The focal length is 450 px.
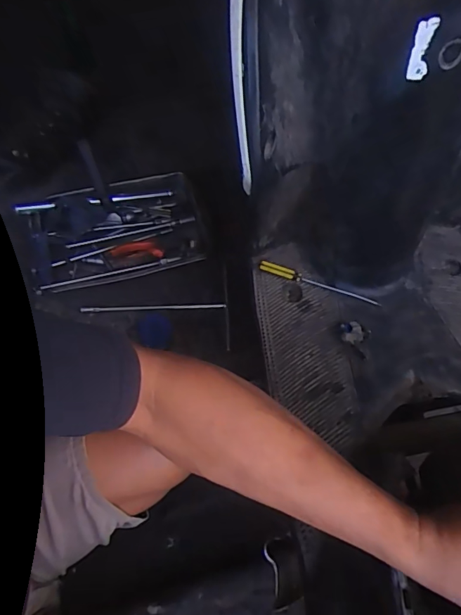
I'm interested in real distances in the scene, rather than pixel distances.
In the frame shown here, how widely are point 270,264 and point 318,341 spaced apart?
0.137m

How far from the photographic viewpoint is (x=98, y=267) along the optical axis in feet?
2.964

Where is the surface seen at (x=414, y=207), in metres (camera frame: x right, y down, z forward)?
(0.231, -0.126, 0.559)

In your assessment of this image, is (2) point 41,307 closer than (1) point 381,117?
No

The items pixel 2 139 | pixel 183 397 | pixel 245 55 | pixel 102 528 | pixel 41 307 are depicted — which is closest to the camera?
pixel 183 397

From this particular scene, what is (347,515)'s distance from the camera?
12.43 inches

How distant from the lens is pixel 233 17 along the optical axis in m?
0.413

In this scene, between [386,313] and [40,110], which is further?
[40,110]

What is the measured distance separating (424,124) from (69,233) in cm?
68.3

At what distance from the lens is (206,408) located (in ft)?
1.133

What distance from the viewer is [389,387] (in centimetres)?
59.1

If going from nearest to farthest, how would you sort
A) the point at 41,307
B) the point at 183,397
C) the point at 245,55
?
the point at 183,397, the point at 245,55, the point at 41,307

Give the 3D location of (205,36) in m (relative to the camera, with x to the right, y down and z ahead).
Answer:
(-0.066, -0.713, 1.174)

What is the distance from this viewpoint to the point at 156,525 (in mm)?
771

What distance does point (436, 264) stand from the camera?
2.273 feet

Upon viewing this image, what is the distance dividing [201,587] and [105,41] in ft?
4.084

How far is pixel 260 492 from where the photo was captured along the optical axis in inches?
13.67

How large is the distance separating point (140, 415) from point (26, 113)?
98.2cm

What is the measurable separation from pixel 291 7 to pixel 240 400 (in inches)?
14.71

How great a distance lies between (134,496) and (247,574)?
1.272ft

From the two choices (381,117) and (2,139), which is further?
(2,139)

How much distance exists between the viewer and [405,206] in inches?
21.92

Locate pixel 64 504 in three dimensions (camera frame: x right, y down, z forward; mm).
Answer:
(-164, 195, 440)
